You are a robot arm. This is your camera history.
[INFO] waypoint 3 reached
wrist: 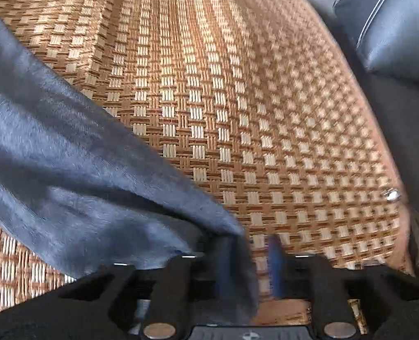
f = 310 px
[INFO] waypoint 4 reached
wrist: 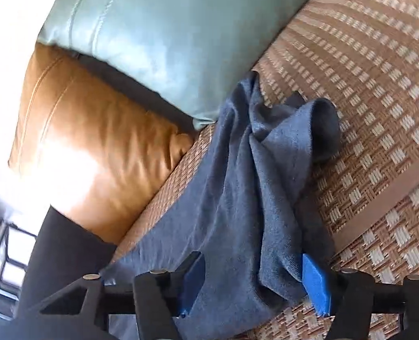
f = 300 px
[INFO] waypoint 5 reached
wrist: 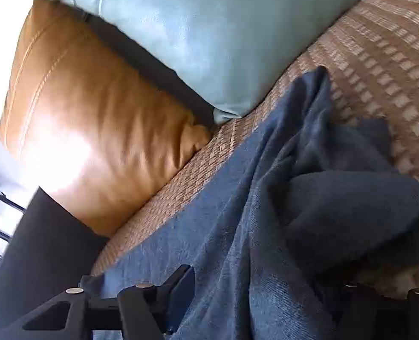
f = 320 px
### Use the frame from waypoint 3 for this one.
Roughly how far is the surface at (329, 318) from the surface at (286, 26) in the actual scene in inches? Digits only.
12.6

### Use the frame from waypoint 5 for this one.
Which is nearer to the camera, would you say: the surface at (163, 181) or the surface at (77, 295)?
surface at (77, 295)

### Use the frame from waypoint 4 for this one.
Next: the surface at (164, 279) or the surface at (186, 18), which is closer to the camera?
surface at (164, 279)

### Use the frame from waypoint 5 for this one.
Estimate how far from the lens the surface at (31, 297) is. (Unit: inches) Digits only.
24.9

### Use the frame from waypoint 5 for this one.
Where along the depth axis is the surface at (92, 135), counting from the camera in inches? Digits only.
19.6

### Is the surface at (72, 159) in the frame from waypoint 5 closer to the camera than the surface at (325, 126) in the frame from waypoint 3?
No.

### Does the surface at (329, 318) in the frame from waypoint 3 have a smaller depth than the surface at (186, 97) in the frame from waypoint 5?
Yes.

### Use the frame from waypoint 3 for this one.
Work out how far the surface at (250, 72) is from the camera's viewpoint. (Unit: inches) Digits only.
9.6

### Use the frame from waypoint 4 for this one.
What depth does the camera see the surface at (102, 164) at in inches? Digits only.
23.0

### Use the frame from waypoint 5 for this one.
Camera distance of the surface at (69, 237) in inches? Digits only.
30.4

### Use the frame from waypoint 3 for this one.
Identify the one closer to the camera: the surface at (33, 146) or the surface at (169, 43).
surface at (33, 146)

